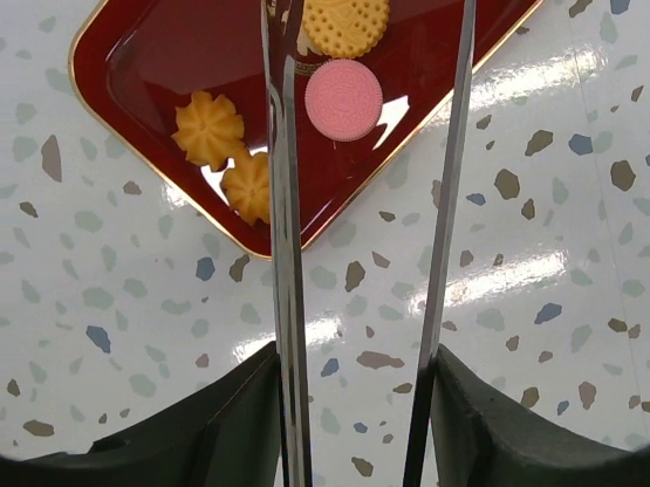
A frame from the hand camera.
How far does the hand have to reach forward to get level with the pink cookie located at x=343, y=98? 16.7 cm
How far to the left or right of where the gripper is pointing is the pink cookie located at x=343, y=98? left by 1.3 cm
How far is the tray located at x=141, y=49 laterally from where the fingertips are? left by 13.0 cm
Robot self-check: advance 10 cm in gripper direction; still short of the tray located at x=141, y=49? yes
